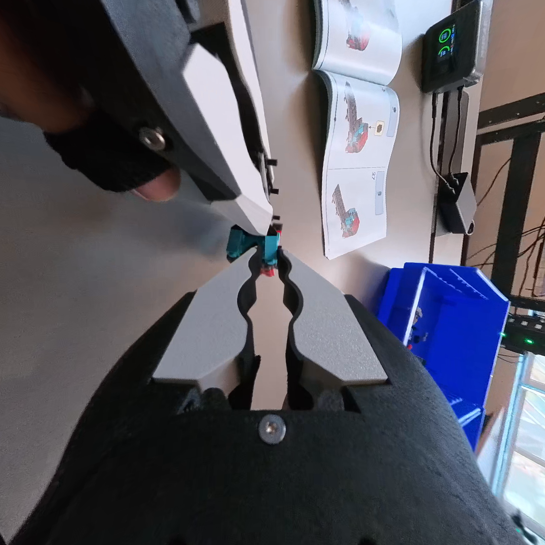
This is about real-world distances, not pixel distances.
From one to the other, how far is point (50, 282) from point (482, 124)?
182.1 centimetres

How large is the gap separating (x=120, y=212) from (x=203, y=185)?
0.325 ft

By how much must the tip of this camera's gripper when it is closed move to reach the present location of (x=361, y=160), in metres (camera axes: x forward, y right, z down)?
(0.115, 0.106, -0.117)

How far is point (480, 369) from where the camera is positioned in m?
0.44

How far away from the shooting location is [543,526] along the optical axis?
7.259 ft

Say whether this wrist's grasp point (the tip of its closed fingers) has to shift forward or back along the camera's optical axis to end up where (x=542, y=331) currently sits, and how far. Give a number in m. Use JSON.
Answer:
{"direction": "forward", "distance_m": 0.825}

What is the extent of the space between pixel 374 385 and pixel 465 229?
538mm

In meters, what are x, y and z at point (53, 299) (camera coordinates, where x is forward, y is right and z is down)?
(0.136, -0.131, 0.016)

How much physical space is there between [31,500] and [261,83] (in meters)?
0.34

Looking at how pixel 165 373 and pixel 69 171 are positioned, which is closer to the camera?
pixel 165 373

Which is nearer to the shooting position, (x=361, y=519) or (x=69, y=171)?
(x=361, y=519)

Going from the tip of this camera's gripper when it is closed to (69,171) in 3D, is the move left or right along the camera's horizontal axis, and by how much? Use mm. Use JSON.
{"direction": "left", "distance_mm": 115}

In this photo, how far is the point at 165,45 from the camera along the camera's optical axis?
0.05 meters

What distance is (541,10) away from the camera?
155.4 cm

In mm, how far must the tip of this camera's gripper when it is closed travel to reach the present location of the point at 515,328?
1449

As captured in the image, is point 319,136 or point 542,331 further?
point 542,331

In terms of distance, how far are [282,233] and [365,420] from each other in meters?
0.19

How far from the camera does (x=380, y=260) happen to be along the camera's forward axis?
0.34 meters

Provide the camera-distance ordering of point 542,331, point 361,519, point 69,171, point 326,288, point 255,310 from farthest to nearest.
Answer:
1. point 542,331
2. point 255,310
3. point 69,171
4. point 326,288
5. point 361,519

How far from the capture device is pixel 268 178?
0.14 meters

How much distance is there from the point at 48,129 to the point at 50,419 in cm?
17.3

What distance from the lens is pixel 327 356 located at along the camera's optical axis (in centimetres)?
7.1

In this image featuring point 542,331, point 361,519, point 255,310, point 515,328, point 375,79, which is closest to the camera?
point 361,519

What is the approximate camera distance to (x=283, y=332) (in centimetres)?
24.9

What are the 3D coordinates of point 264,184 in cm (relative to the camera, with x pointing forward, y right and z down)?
(12.6, -0.4, -4.9)

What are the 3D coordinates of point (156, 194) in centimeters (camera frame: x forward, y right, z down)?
(9.2, -4.7, -3.1)

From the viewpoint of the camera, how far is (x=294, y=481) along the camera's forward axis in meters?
0.04
